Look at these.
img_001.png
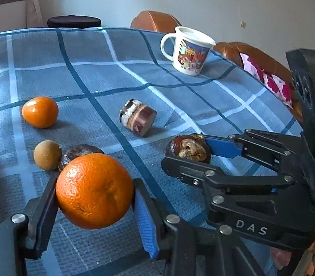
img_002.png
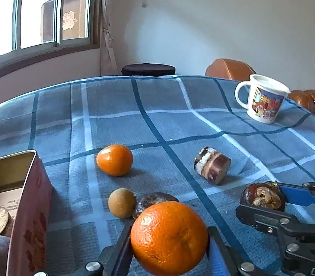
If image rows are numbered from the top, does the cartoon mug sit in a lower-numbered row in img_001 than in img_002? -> Yes.
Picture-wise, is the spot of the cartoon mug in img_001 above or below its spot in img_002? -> Above.
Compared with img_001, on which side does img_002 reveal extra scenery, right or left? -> Left.
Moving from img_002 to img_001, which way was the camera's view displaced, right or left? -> Right.
